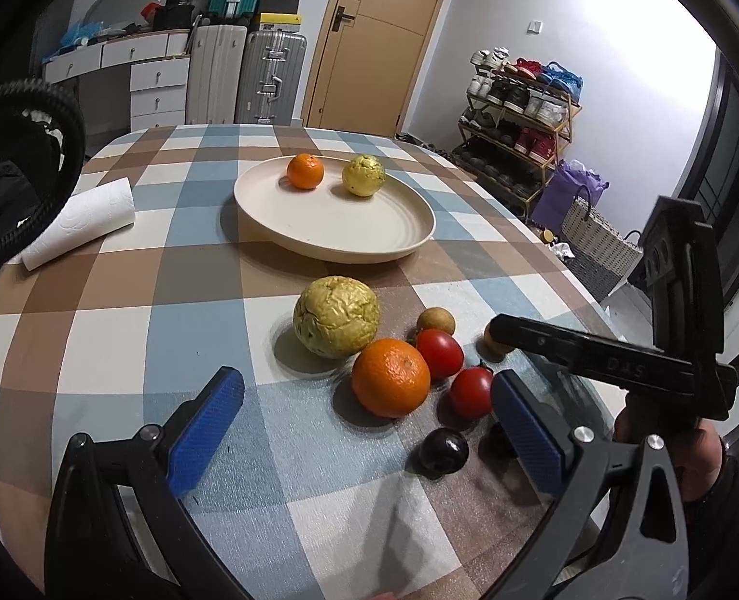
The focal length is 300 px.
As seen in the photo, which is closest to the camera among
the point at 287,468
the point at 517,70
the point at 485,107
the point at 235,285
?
the point at 287,468

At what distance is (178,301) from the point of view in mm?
165

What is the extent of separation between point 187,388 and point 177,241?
133 mm

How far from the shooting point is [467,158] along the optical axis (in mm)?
1693

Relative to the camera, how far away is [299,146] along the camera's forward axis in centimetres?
42.7

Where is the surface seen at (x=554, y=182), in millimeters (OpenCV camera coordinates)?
(967, -599, 1236)

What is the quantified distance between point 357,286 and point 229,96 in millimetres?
1808

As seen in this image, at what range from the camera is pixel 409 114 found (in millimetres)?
2516

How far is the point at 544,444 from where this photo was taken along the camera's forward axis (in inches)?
2.67

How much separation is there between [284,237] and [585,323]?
33.3 cm

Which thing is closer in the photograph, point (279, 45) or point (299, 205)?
point (299, 205)

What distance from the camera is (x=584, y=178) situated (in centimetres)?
107.1

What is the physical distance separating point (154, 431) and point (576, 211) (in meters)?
1.283

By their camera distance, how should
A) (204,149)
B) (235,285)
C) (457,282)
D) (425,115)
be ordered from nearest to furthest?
(235,285) → (457,282) → (204,149) → (425,115)

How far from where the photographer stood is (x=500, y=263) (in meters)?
0.316

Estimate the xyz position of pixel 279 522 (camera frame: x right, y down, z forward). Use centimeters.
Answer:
(-3.9, 9.9, 10.0)

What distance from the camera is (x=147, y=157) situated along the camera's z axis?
29.7cm

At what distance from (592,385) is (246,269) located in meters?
0.317

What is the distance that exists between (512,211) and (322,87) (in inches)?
71.06

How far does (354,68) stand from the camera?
1.944 meters

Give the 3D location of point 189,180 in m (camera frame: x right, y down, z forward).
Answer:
(-0.208, -0.135, 0.276)

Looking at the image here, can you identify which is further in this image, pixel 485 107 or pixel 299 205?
pixel 485 107

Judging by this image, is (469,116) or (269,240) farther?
(469,116)
